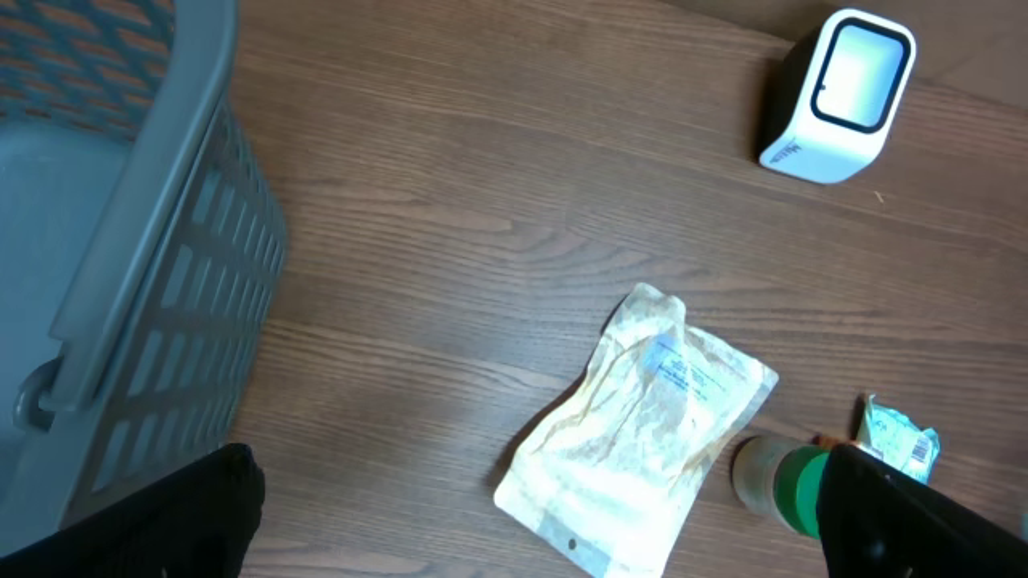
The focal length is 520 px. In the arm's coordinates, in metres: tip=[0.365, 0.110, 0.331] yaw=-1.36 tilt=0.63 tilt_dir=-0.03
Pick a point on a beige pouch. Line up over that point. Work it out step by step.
Beige pouch: at (612, 463)
Going straight down, the gripper lands at: (444, 396)
Error right in the image ≈ 0.133 m
Error up in the image ≈ -0.052 m
Image right, in the arm's axes = (cos(yaw), sin(yaw)) = (cos(-1.36), sin(-1.36)) = (0.209, -0.978)
Image up, in the arm's axes = (-sin(yaw), cos(yaw)) = (0.978, 0.209)
Move = error right · image right + error up · image up = 0.133 · (0.209, -0.978) + (-0.052) · (0.978, 0.209) = (-0.023, -0.141) m
Goal = tip + move = (0.365, 0.110) + (-0.023, -0.141) = (0.342, -0.031) m
Length of the move = √((-0.023)² + (-0.141)²) = 0.143 m
Lined up before the move (within 0.02 m)? 0.143 ≥ 0.02, so no
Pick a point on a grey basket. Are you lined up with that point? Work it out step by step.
Grey basket: at (145, 223)
Going straight down, the gripper lands at: (444, 396)
Error right in the image ≈ -0.101 m
Error up in the image ≈ 0.063 m
Image right, in the arm's axes = (cos(yaw), sin(yaw)) = (cos(-1.36), sin(-1.36)) = (0.209, -0.978)
Image up, in the arm's axes = (-sin(yaw), cos(yaw)) = (0.978, 0.209)
Move = error right · image right + error up · image up = -0.101 · (0.209, -0.978) + 0.063 · (0.978, 0.209) = (0.041, 0.112) m
Goal = tip + move = (0.365, 0.110) + (0.041, 0.112) = (0.406, 0.222) m
Length of the move = √(0.041² + 0.112²) = 0.119 m
Lined up (within 0.02 m)? 0.119 ≥ 0.02, so no
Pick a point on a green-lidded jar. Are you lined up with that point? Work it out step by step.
Green-lidded jar: at (762, 476)
Going straight down, the gripper lands at: (444, 396)
Error right in the image ≈ 0.245 m
Error up in the image ≈ -0.060 m
Image right, in the arm's axes = (cos(yaw), sin(yaw)) = (cos(-1.36), sin(-1.36)) = (0.209, -0.978)
Image up, in the arm's axes = (-sin(yaw), cos(yaw)) = (0.978, 0.209)
Move = error right · image right + error up · image up = 0.245 · (0.209, -0.978) + (-0.060) · (0.978, 0.209) = (-0.007, -0.252) m
Goal = tip + move = (0.365, 0.110) + (-0.007, -0.252) = (0.358, -0.142) m
Length of the move = √((-0.007)² + (-0.252)²) = 0.252 m
Lined up (within 0.02 m)? 0.252 ≥ 0.02, so no
